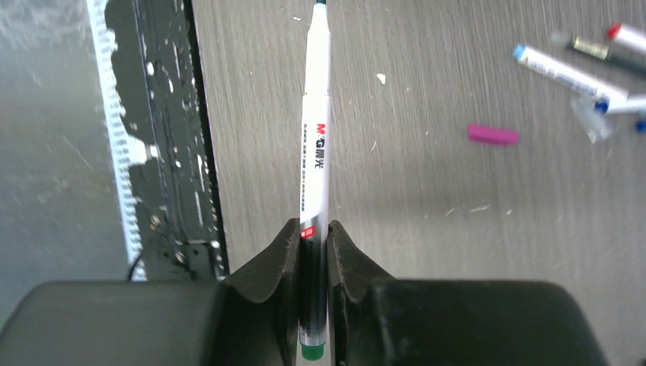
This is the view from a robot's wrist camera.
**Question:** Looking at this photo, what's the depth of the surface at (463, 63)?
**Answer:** Approximately 29.7 cm.

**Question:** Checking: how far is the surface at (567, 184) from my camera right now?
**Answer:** Roughly 28.4 cm from the viewpoint.

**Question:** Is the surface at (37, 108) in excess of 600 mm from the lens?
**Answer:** nope

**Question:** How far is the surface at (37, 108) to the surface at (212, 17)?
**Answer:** That's roughly 26.8 cm.

